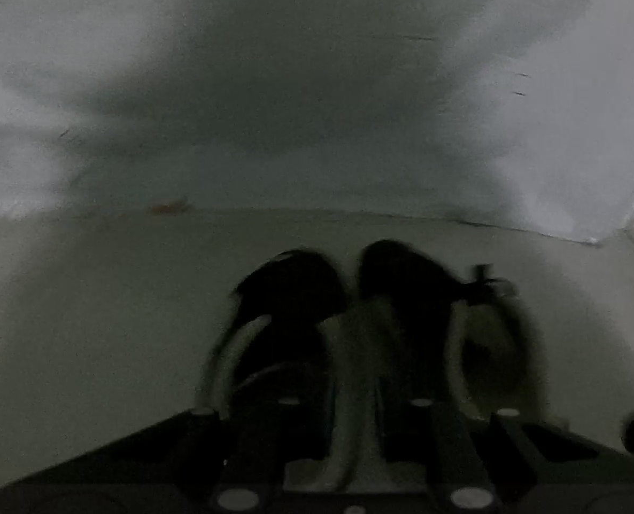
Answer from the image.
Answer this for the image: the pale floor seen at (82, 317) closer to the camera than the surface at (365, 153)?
Yes.
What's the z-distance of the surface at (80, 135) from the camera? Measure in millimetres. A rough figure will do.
362 mm.
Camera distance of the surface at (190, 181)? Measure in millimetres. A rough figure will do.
419 mm.
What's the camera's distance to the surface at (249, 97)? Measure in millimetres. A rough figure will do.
373 mm.
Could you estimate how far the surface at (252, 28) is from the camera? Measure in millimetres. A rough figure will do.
326 mm.
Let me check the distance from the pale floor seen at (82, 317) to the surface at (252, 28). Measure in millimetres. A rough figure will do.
296 mm.
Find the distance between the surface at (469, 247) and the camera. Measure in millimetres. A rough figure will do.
444 mm.
